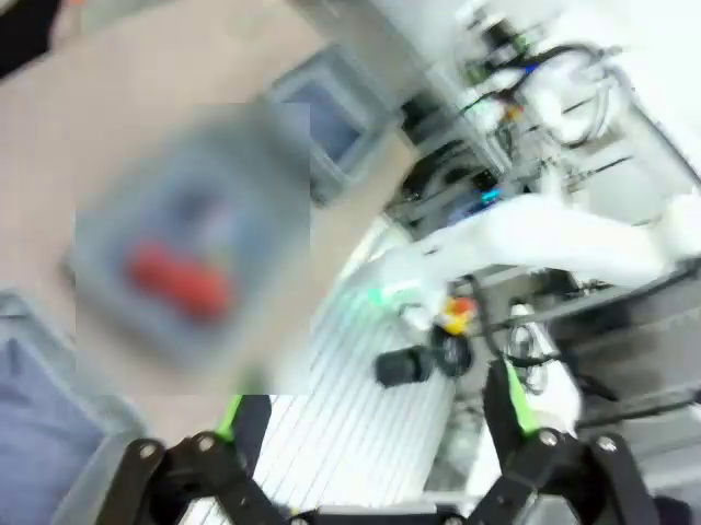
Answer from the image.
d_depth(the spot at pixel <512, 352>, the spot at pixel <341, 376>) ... 27 centimeters
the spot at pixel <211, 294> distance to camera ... 49 centimeters
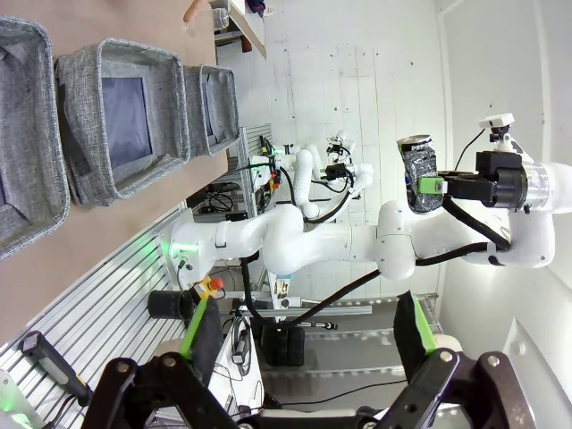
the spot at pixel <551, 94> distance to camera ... 140 centimeters
